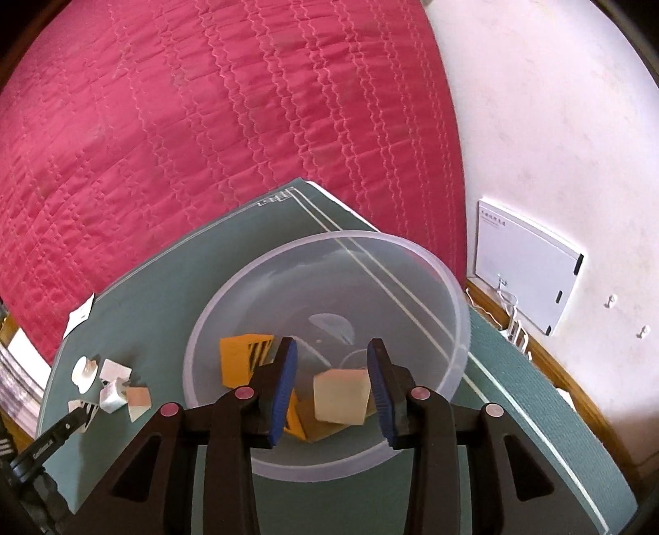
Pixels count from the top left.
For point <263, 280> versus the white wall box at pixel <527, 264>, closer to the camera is point <263, 280>.
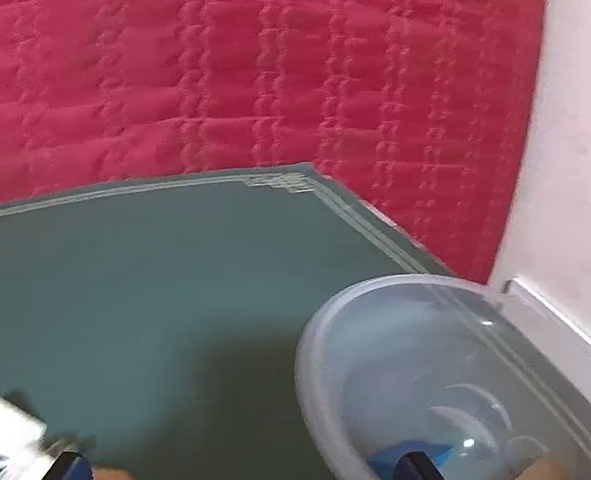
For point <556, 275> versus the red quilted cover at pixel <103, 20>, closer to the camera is the red quilted cover at pixel <103, 20>.
